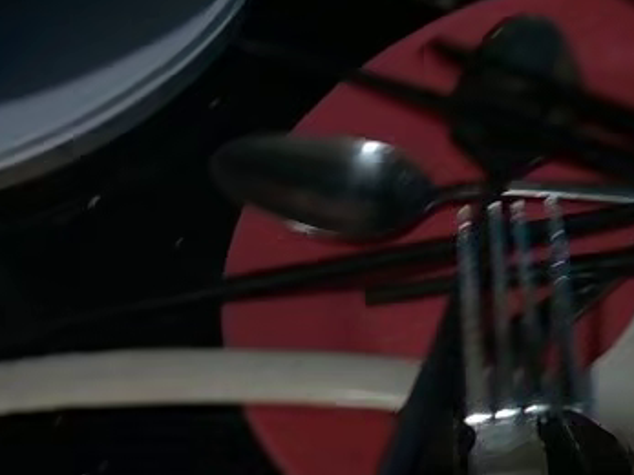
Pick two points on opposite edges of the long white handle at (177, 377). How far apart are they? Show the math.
Actual size ≈ 1.4 cm
Edge pixels: (177, 349), (178, 403)
Size in pixels = √((178 − 177)² + (403 − 349)²) = 54 px
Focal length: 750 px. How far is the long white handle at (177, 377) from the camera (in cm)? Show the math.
Depth = focal length × actual size ÷ size in pixels = 750 × 1.4 ÷ 54 = 19.4 cm
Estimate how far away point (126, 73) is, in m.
0.28
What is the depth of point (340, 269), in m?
0.20
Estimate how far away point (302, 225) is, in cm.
21.7
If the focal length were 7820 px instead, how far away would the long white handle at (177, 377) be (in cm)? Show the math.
Depth = focal length × actual size ÷ size in pixels = 7820 × 1.4 ÷ 54 = 202.7 cm
